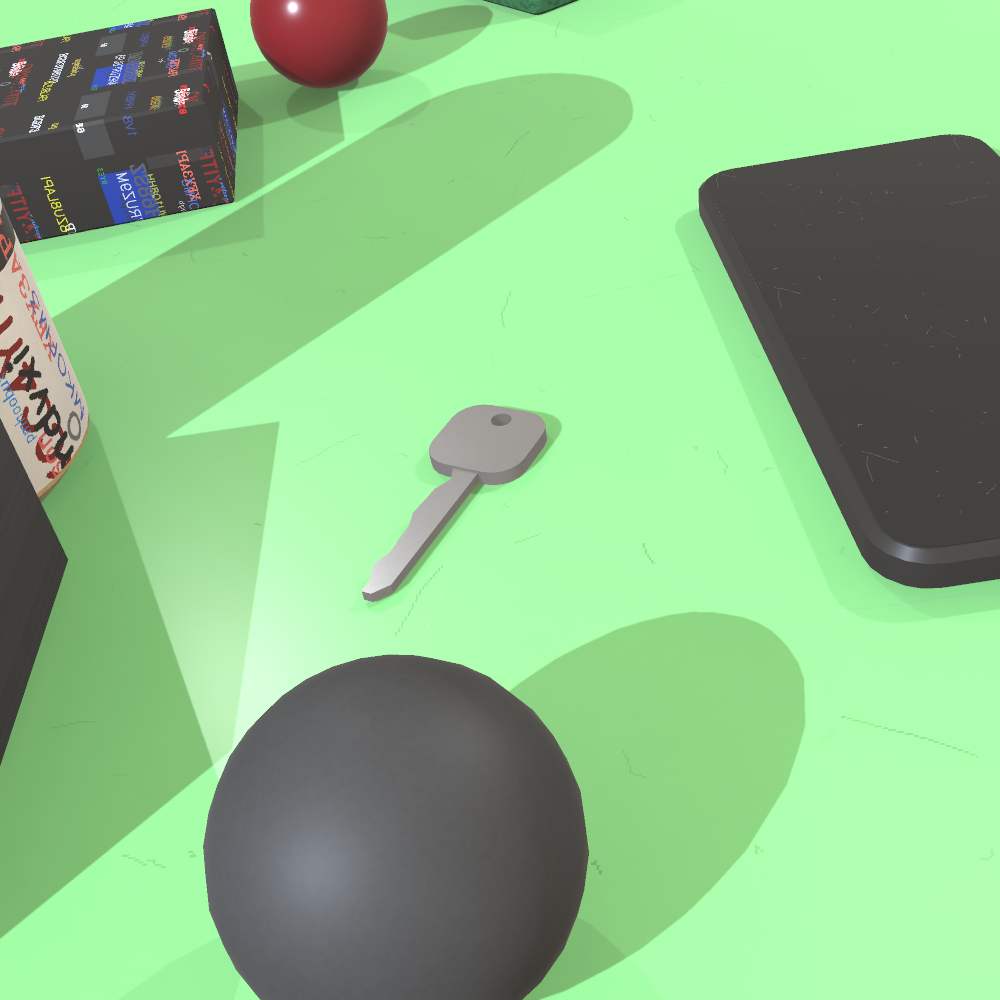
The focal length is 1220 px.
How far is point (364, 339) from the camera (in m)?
0.27
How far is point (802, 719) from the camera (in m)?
0.17
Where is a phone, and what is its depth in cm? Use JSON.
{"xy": [883, 336], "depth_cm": 22.7}
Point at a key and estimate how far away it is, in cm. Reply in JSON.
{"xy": [468, 463], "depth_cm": 22.3}
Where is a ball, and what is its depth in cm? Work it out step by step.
Pixel: (396, 839)
Opposite edges: (206, 827), (585, 827)
Size in the image = 585 - 206 = 379 px
True size ≈ 4.0 cm
Depth = focal length · true size / size in the image = 1220 · 4.0 / 379 = 12.9 cm
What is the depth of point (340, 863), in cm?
11.7
